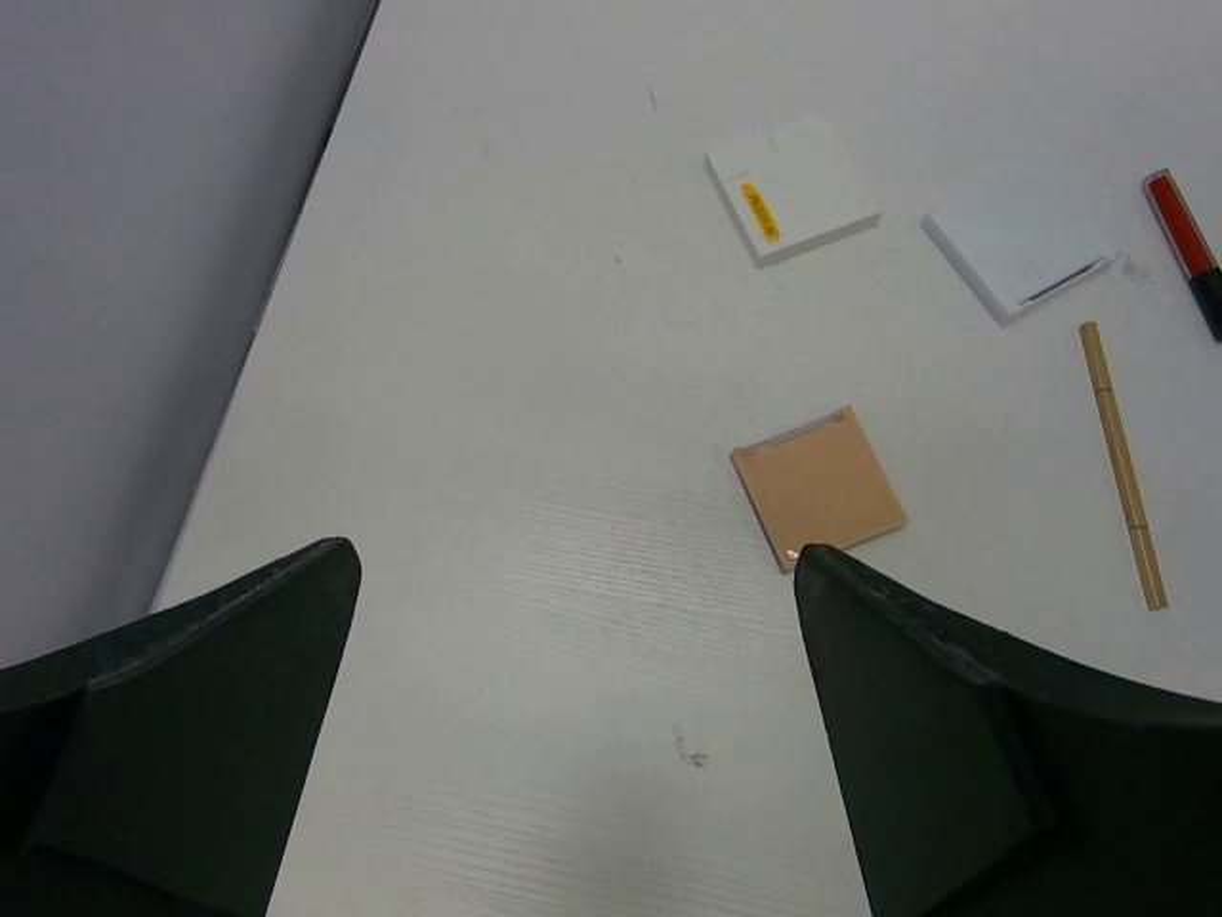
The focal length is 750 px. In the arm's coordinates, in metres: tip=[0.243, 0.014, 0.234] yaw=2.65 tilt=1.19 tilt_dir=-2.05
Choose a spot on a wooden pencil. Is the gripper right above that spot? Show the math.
Wooden pencil: pixel (1093, 344)
Where the gripper would land: (611, 646)
Error right in the image ≈ 0.256 m
Error up in the image ≈ 0.155 m
Image right, in the arm's axes = (cos(yaw), sin(yaw)) = (cos(2.65), sin(2.65)) = (-0.882, 0.472)
Image up, in the arm's axes = (-sin(yaw), cos(yaw)) = (-0.472, -0.882)
Move = error right × image right + error up × image up = 0.256 × (-0.882, 0.472) + 0.155 × (-0.472, -0.882) = (-0.299, -0.016) m
Target = tip + move = (0.243, 0.014) + (-0.299, -0.016) = (-0.056, -0.002) m
Distance to move = √((-0.299)² + (-0.016)²) = 0.299 m
Lined up (within 0.02 m)? 0.299 ≥ 0.02, so no
